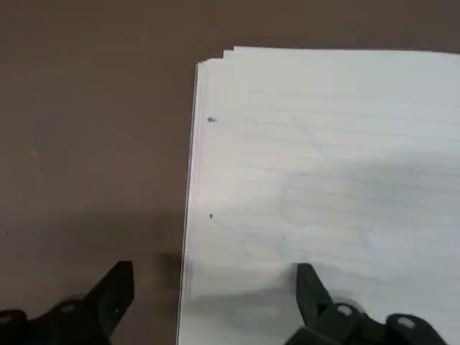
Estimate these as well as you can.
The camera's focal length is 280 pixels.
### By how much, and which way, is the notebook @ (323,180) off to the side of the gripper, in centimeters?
I'd say 6 cm right.

